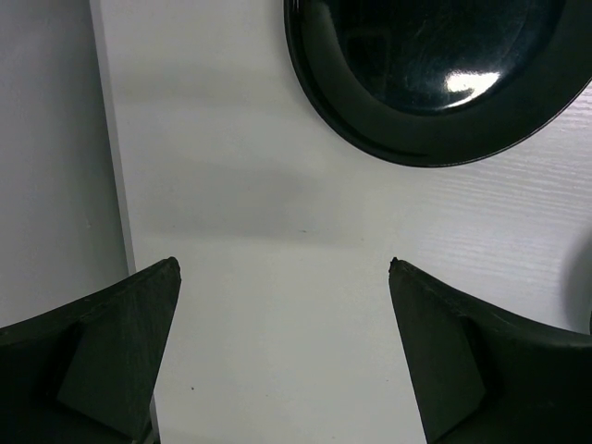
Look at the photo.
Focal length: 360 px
How far away does point (54, 133) sit from the point where this was shot? Tell me briefly.
Answer: Looking through the camera, point (54, 133) is about 0.255 m away.
Could you estimate how far point (150, 137) is from the camera? Tell me briefly.
Answer: Point (150, 137) lies at roughly 0.228 m from the camera.
Distance of point (266, 358) from camera < 0.6 m? Answer yes or no.
Answer: Yes
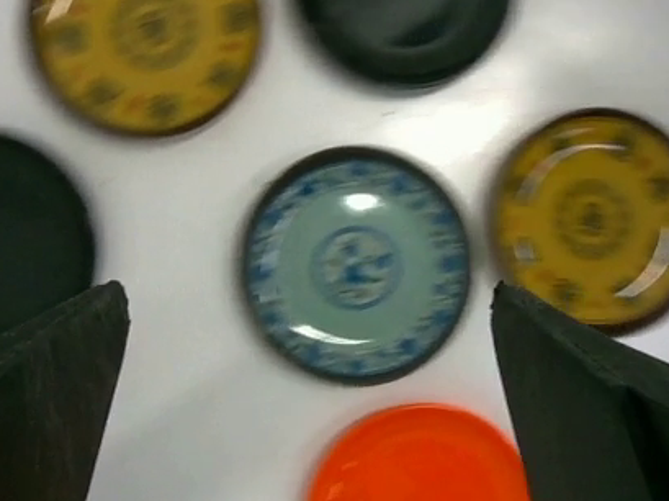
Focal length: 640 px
How far away does point (357, 13) sit from the point where this was shot? Tell me briefly.
Answer: Looking through the camera, point (357, 13) is about 0.409 m away.
Could you estimate how far point (164, 226) is from the camera? Tell me briefly.
Answer: Point (164, 226) lies at roughly 0.409 m from the camera.
Distance of point (642, 277) from camera < 0.79 m? Answer yes or no.
Answer: Yes
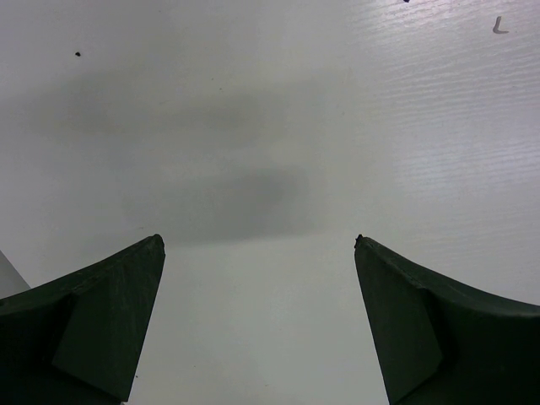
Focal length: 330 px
How far away does point (248, 153) sit from the point where this was shot? Tell me briefly.
Answer: Looking through the camera, point (248, 153) is about 0.203 m away.
Could you estimate how far point (251, 211) is from the camera? Tell me briefly.
Answer: Point (251, 211) lies at roughly 0.225 m from the camera.
Distance of point (24, 224) from camera < 0.2 m? Answer yes or no.
Answer: No
